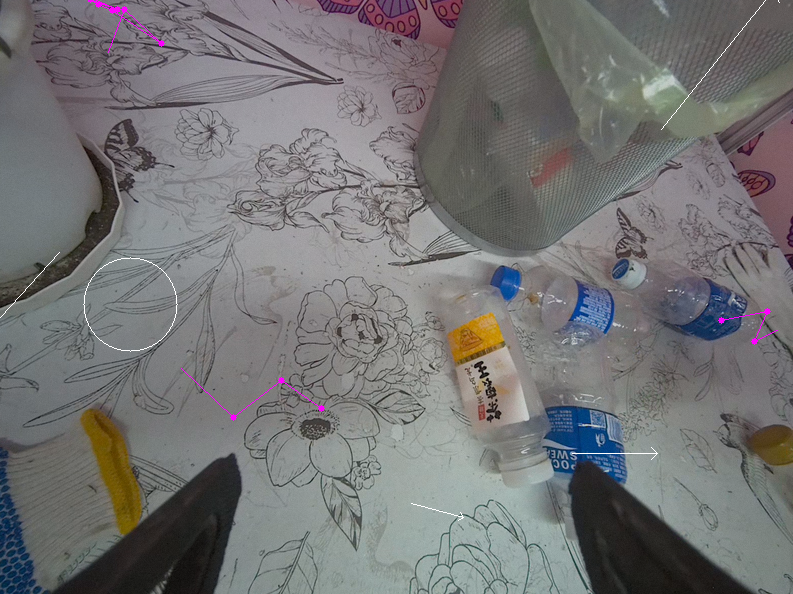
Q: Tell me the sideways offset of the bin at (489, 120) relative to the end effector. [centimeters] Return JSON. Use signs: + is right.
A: {"right_cm": 7.0}
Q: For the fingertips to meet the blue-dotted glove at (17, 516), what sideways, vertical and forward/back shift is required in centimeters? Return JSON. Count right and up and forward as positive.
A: {"right_cm": -22.7, "up_cm": -11.3, "forward_cm": 5.8}
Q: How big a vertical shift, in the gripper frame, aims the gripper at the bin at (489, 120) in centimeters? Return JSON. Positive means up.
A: {"up_cm": 7.6}
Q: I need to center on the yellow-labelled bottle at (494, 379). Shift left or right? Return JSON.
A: {"estimate": "right"}
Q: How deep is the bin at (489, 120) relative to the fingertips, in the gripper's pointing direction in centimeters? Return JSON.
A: {"estimate_cm": 25.0}
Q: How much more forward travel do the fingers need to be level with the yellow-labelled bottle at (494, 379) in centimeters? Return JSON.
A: {"estimate_cm": 15.9}
